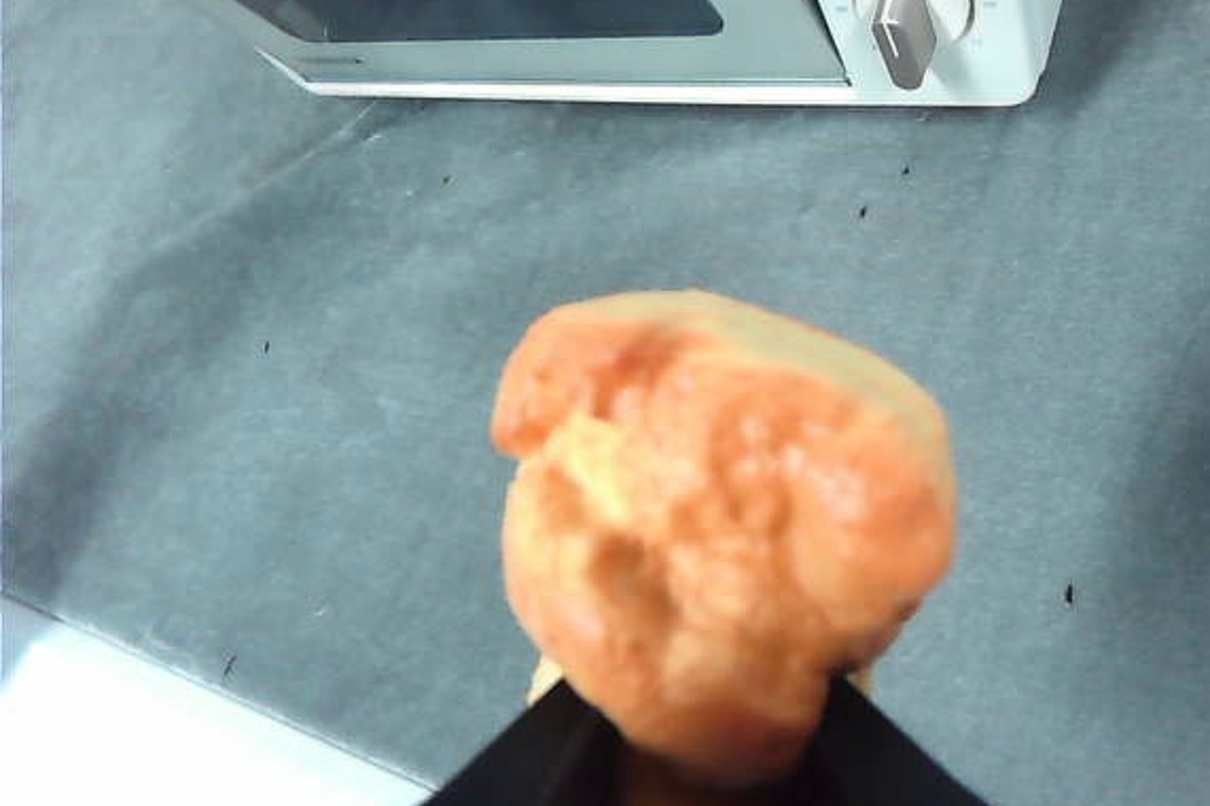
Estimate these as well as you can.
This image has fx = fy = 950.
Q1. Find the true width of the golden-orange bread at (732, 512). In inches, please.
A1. 2.0 inches

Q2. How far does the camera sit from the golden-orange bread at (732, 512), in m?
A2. 0.090 meters

